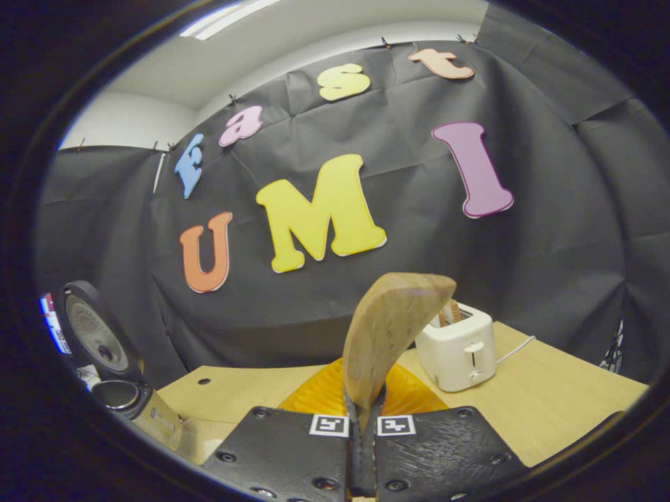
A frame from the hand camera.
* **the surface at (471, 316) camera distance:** 35.6 cm
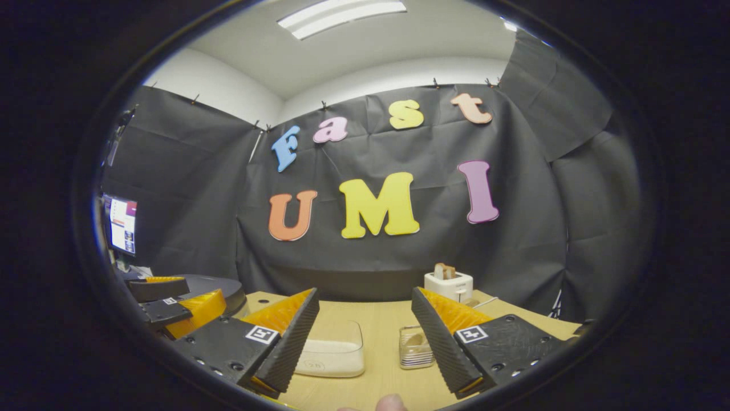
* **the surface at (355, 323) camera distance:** 55.4 cm
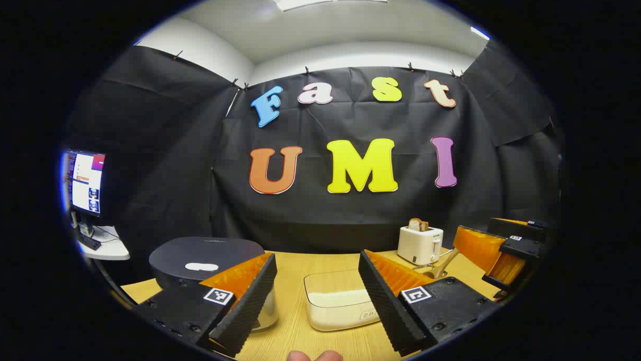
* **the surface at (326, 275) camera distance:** 48.4 cm
